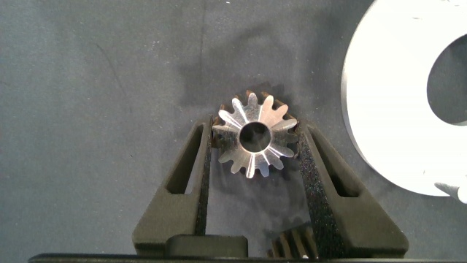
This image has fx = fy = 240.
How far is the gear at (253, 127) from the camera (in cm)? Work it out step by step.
True size ≈ 4.3 cm
Endpoints: (252, 177), (255, 95)
Apparent size = √((255 − 252)² + (177 − 95)²) = 82 px
Depth = focal length × true size ÷ apparent size = 240 × 4.3 ÷ 82 = 12.6 cm
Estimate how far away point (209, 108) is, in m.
0.132
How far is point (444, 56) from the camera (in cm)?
12.8
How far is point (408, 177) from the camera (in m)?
0.139
